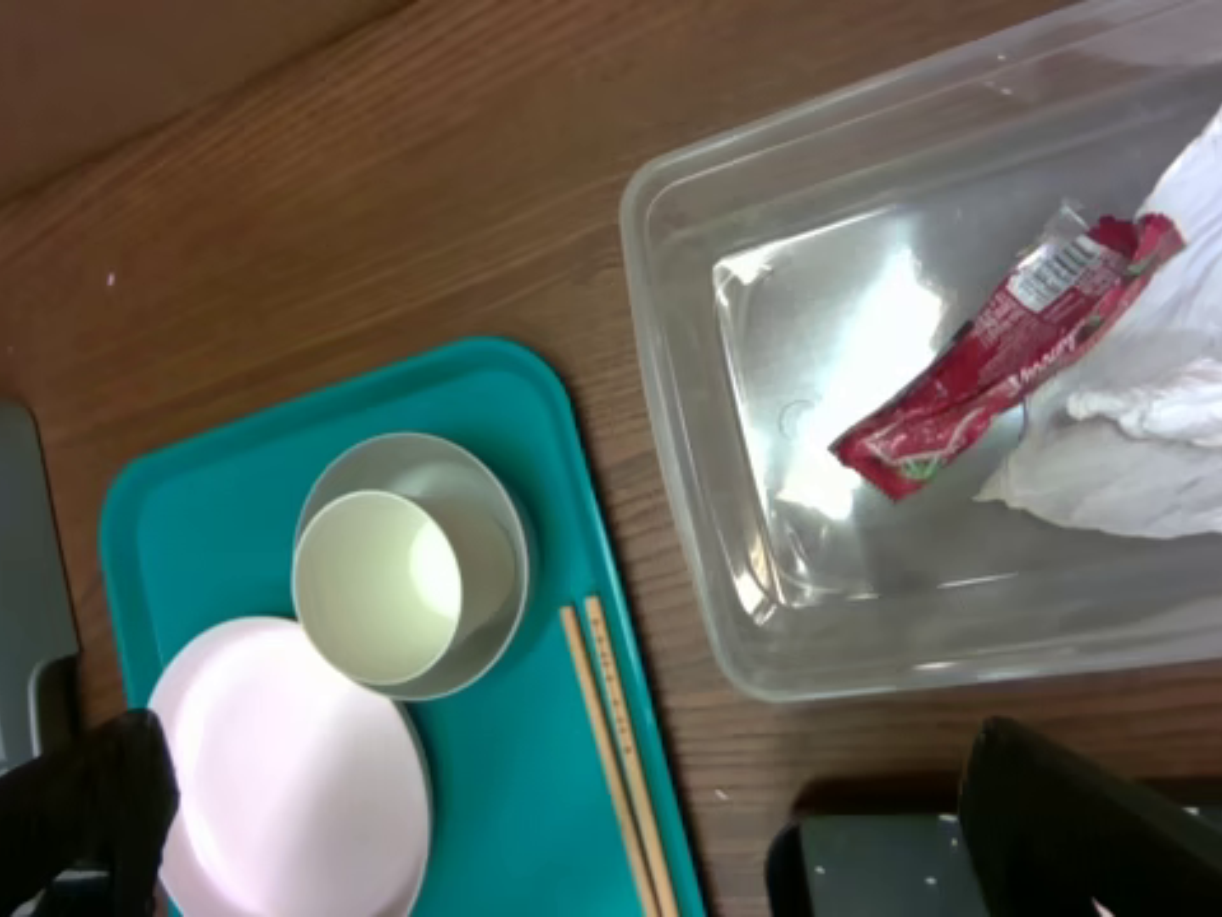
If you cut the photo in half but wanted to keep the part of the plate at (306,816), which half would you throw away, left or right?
Right
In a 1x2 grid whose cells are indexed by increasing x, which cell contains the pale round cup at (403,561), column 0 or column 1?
Column 0
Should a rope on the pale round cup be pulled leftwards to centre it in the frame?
No
